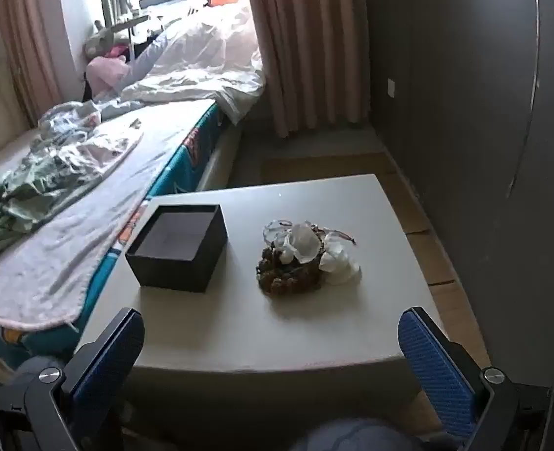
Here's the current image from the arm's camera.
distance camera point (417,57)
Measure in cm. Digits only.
97.8
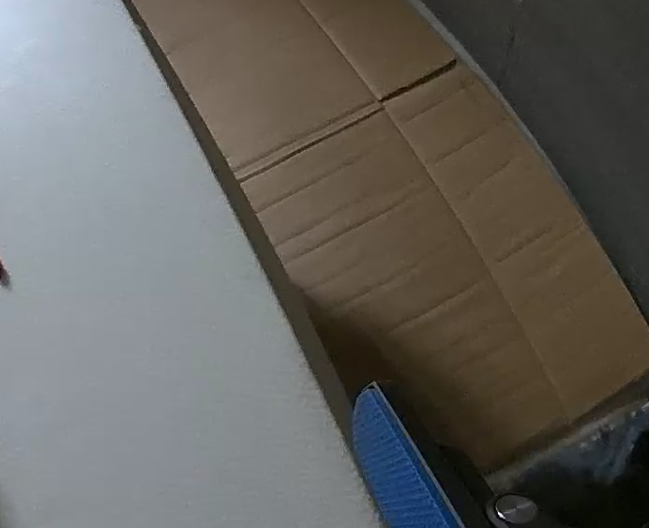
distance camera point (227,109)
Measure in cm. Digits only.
74.9
